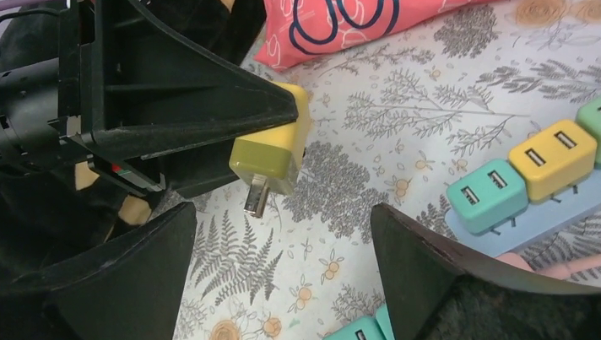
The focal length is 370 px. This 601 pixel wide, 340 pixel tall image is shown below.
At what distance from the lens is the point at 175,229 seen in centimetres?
12.3

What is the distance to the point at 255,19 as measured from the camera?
519 mm

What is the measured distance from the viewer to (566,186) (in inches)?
9.53

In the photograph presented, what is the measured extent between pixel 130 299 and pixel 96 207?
36.7cm

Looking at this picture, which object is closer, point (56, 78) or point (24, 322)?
point (24, 322)

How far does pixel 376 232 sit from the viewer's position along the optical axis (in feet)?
0.474

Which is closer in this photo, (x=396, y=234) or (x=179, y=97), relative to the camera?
(x=396, y=234)

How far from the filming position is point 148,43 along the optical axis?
6.64 inches

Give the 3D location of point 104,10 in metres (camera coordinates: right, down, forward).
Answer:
(-0.089, -0.072, 0.159)

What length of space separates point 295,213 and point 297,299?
3.32 inches

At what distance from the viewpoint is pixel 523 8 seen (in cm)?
34.2

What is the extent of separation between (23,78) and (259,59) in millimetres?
311

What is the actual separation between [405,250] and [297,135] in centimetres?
7.3

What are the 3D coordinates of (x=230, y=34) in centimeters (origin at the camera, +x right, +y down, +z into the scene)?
(-9.6, -18.6, 49.4)

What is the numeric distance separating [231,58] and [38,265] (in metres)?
0.340

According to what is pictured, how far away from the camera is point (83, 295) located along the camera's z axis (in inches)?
2.61

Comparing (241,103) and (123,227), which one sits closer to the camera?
(241,103)

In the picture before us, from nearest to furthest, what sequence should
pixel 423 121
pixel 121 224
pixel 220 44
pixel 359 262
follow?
pixel 359 262
pixel 423 121
pixel 121 224
pixel 220 44

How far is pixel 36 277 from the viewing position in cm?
7.3

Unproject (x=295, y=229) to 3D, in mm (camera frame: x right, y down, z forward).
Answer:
(-6, 60, 368)

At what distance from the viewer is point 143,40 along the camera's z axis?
0.555ft

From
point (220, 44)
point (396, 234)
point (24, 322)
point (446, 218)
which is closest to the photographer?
point (24, 322)

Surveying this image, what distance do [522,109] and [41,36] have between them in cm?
51.0
